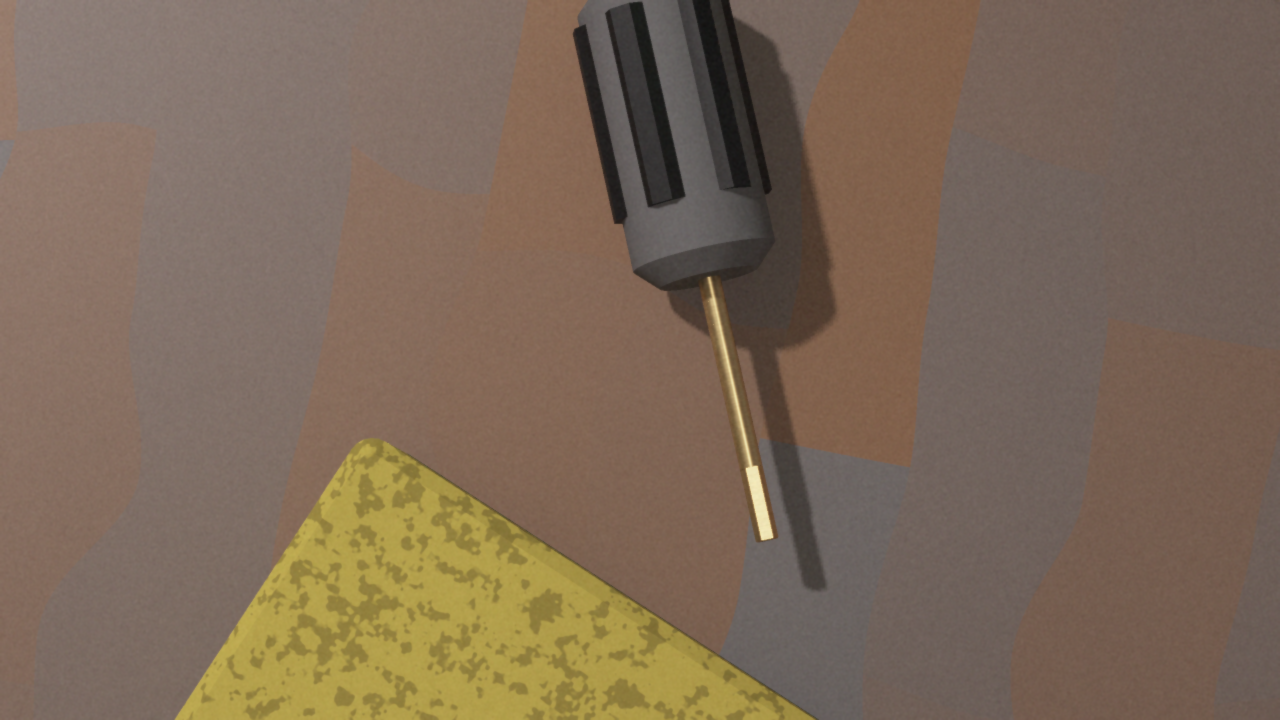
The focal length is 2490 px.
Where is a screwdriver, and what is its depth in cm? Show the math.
Position in the image: (684, 171)
Opposite edges: (642, 278), (769, 250)
Apparent span = √((769 - 642)² + (278 - 250)²) = 130 px
Real span ≈ 1.7 cm
Depth = focal length × real span / apparent span = 2490 × 1.7 / 130 = 32.6 cm
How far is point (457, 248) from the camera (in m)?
0.348
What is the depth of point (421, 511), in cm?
31.3
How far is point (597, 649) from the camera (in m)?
0.311
